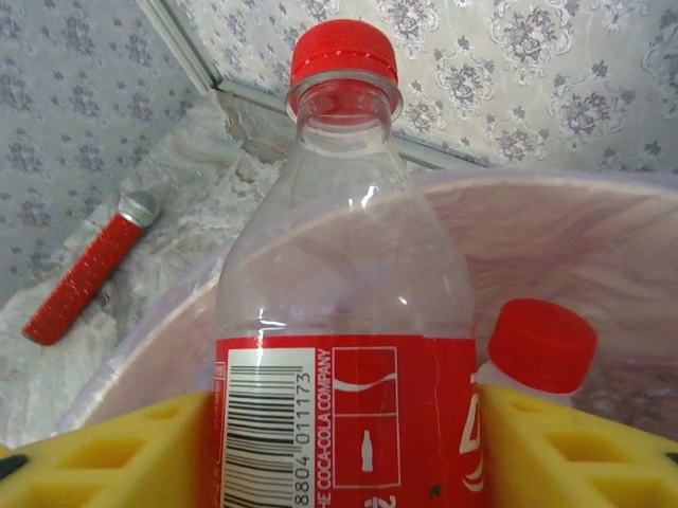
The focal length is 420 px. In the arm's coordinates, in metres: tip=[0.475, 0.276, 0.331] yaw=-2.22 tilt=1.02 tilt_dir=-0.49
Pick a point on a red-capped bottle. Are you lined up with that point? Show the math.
Red-capped bottle: at (339, 265)
Spot straight below the gripper: (345, 410)
Offset right in the picture: about 0.006 m
Offset up in the picture: about 0.022 m
Picture right, in the arm's axes = (cos(yaw), sin(yaw)) = (cos(-2.22), sin(-2.22)) = (-0.605, -0.797)
Picture up, in the arm's axes = (-sin(yaw), cos(yaw)) = (0.797, -0.605)
Move = offset right * picture right + offset up * picture up = 0.006 * (-0.605, -0.797) + 0.022 * (0.797, -0.605) = (0.014, -0.018) m
Target = tip + move = (0.475, 0.276) + (0.014, -0.018) = (0.489, 0.258) m
Distance to move = sqrt(0.014^2 + (-0.018)^2) = 0.023 m
Lined up (within 0.02 m)? 0.023 >= 0.02, so no
